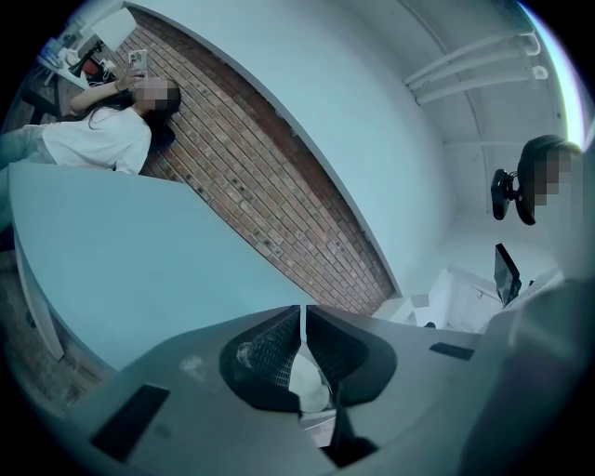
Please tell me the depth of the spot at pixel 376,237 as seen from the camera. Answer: 100.6 centimetres
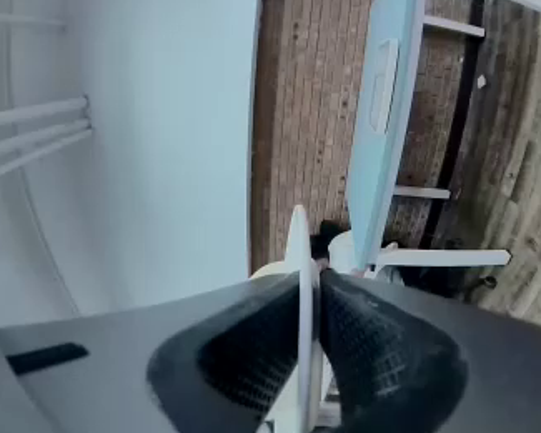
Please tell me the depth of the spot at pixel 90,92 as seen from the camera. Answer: 166.3 centimetres
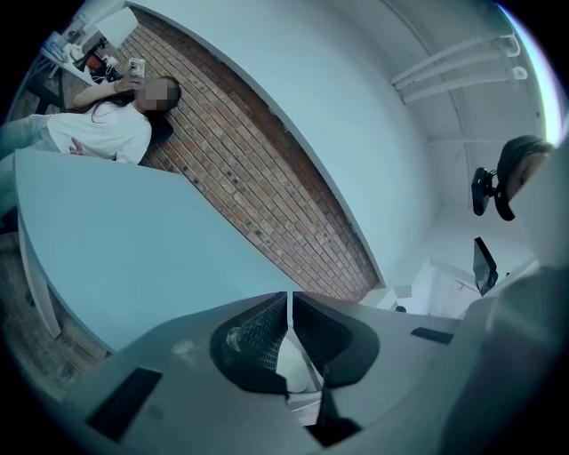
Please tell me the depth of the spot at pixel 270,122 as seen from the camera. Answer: 75.9 centimetres
